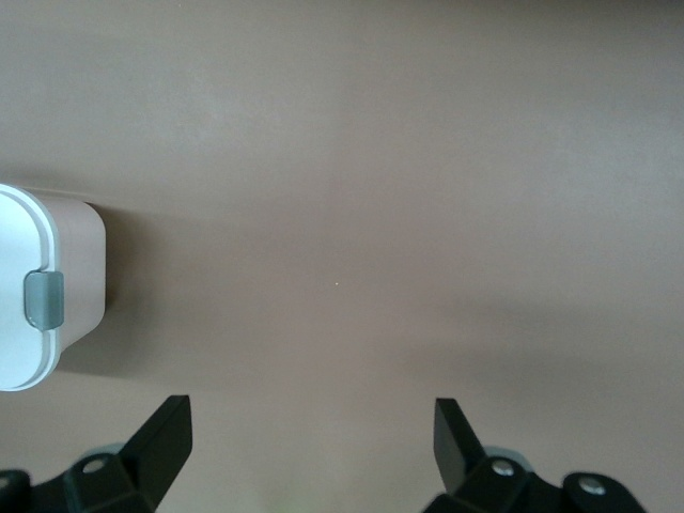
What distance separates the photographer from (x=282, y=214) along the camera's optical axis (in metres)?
0.576

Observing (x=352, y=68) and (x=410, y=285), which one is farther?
(x=410, y=285)

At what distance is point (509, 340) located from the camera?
1.947 feet

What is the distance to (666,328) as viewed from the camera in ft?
1.905

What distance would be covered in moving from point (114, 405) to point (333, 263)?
1.350ft

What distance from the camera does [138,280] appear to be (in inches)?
23.67

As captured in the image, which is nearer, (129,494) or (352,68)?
(129,494)

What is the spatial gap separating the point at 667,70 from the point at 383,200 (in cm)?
39.6

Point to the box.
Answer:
(76, 267)

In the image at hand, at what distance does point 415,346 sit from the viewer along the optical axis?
0.601 meters

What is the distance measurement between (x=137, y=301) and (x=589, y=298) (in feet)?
2.136

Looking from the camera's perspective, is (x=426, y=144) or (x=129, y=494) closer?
(x=129, y=494)

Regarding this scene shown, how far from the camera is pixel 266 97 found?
0.550 meters

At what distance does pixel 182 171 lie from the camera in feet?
1.874

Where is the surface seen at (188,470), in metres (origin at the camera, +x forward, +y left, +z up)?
(0.652, 0.248, -0.338)

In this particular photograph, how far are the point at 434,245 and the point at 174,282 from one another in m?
0.376

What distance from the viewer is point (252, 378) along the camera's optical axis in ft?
2.036

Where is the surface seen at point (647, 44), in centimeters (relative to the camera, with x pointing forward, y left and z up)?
(51.9, -38.3, 27.1)
